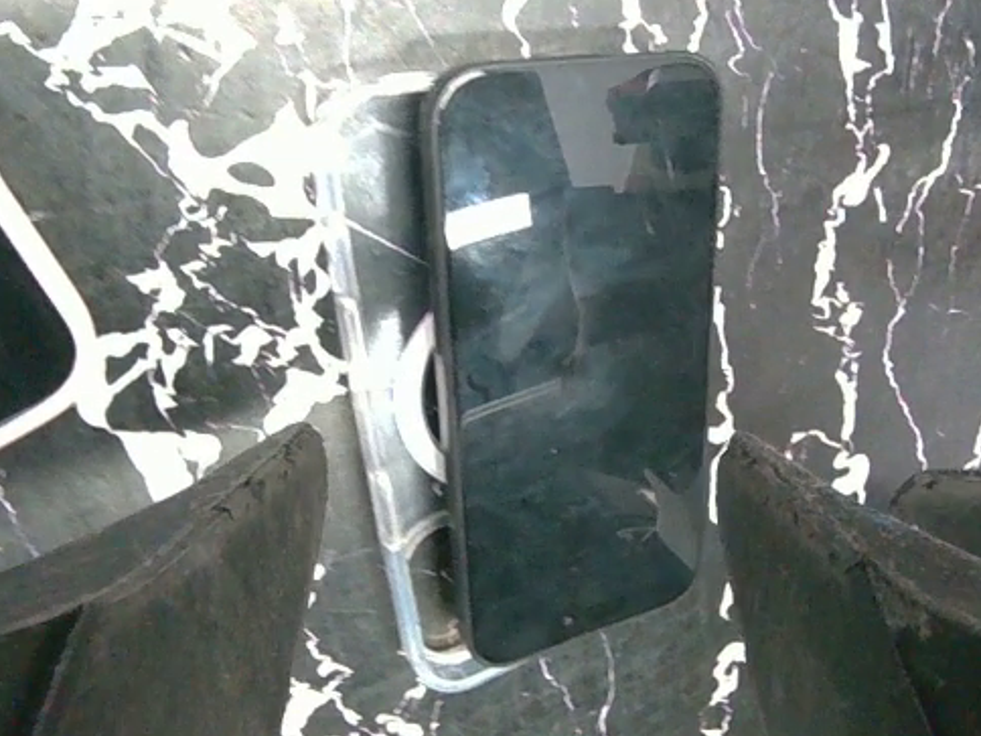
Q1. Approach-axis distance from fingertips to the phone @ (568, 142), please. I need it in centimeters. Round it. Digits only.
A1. 7

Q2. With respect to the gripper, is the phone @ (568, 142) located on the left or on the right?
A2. right

